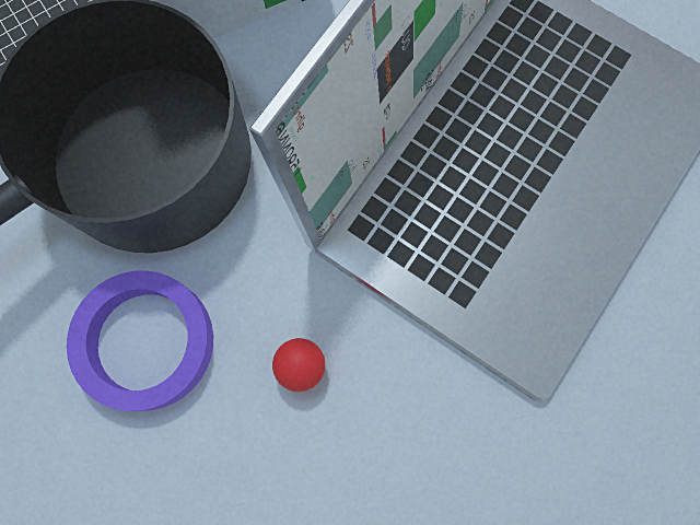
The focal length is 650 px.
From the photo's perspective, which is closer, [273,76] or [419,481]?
[419,481]

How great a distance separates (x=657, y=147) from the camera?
529mm

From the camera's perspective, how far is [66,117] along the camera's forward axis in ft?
1.77

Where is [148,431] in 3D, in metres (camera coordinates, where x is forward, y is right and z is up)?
(0.491, -0.153, -0.128)

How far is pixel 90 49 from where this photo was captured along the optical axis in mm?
508

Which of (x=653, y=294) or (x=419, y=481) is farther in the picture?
(x=653, y=294)

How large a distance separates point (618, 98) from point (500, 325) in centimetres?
21.8

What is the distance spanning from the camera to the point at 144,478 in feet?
1.59

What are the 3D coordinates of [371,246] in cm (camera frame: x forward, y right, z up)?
(51.1, 1.7, 1.3)

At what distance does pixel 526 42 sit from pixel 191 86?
287 mm

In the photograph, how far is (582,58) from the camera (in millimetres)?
546

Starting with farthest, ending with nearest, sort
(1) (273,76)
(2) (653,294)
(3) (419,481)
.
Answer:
(1) (273,76) > (2) (653,294) > (3) (419,481)

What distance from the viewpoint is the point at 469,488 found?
1.578ft

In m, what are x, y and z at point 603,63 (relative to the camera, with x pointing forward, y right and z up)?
(0.545, 0.213, 0.167)

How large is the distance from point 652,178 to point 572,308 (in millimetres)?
129

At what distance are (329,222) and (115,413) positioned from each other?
0.22 meters

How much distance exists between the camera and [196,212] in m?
0.47

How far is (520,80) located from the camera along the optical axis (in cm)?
54.3

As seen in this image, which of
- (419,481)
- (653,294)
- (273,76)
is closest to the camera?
(419,481)

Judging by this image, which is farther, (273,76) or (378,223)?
(273,76)

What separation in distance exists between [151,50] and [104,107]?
0.07 meters

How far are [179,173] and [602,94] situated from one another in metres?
0.36

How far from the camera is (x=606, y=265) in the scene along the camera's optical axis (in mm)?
507
